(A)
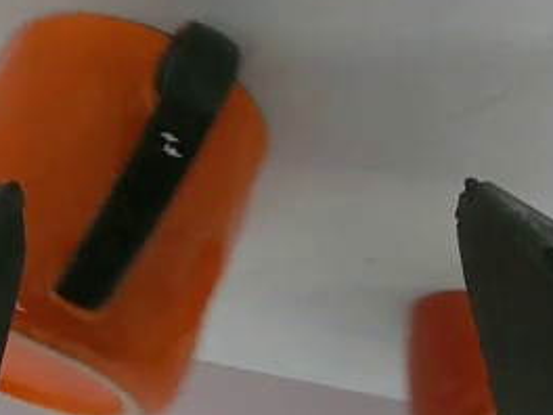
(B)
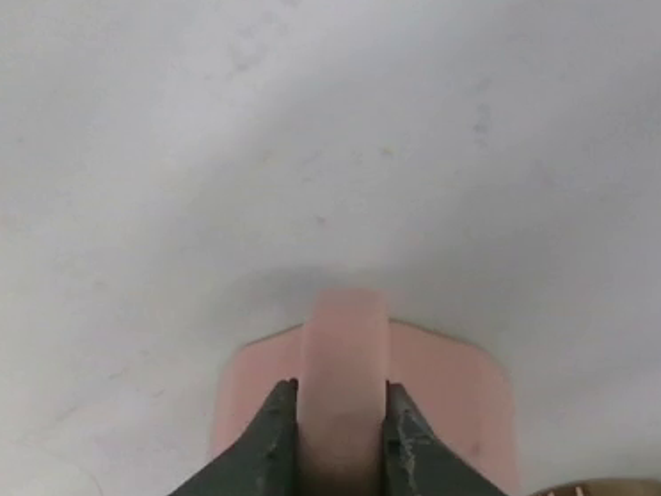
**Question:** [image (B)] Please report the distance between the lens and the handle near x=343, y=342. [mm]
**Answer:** Measured from the camera, the handle near x=343, y=342 is 124 millimeters away.

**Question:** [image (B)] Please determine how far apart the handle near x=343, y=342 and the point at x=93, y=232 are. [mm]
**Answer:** The distance separating the handle near x=343, y=342 and the point at x=93, y=232 is roughly 62 millimeters.

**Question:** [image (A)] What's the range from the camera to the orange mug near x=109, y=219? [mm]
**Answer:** Looking through the camera, the orange mug near x=109, y=219 is about 179 millimeters away.

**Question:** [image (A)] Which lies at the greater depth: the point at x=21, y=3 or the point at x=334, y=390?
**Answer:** Of the point at x=21, y=3 and the point at x=334, y=390, the one sitting further away is the point at x=334, y=390.

